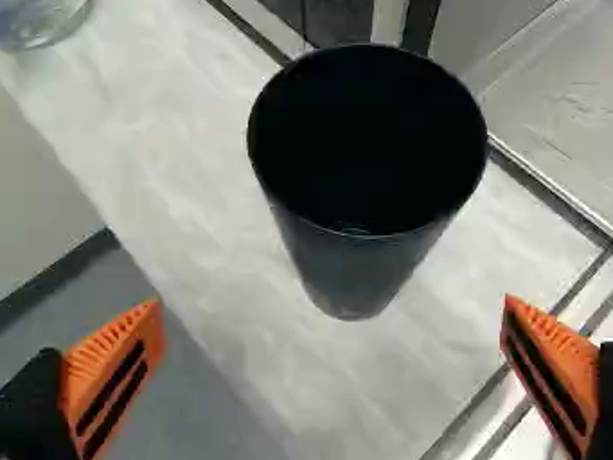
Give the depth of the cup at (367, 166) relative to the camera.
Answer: 23.7cm, roughly.
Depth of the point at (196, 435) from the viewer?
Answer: It's roughly 103.4cm from the lens.
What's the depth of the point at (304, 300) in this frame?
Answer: The point at (304, 300) sits about 30.2cm away.
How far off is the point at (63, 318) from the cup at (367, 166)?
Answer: Around 117.9cm, point to point.
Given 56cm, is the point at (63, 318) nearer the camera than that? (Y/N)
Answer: N.
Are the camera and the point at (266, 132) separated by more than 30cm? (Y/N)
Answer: N.
